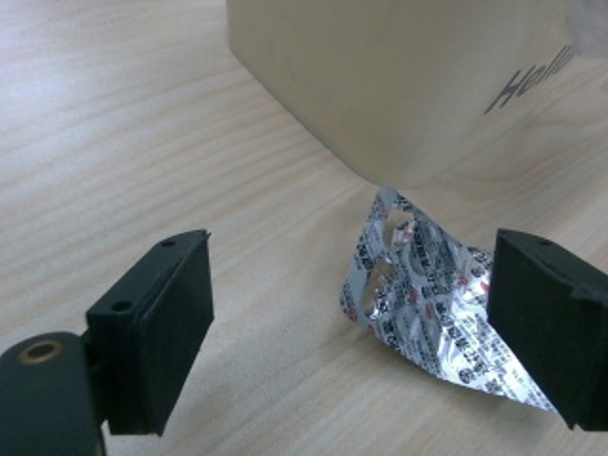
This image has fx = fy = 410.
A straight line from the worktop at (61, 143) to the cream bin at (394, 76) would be 13.5 cm long.
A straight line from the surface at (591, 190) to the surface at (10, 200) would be 26.4 cm long.
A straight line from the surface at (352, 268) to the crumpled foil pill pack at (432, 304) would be 3.5 cm long.
